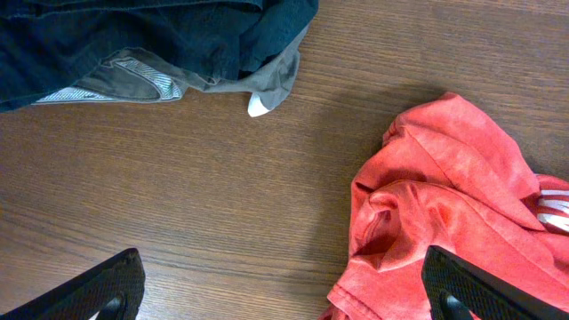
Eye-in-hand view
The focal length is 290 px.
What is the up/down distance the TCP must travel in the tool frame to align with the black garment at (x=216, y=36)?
up 2.5 inches
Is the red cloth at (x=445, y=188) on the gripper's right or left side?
right
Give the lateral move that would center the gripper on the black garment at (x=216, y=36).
left 1.6 inches
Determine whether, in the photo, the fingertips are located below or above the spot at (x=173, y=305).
above
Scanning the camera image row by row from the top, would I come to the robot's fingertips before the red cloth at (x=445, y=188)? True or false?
false
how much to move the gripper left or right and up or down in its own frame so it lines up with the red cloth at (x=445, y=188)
right 4.6 inches; down 1.4 inches
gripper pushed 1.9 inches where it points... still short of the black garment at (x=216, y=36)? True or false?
true
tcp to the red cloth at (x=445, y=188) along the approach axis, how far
4.2 inches
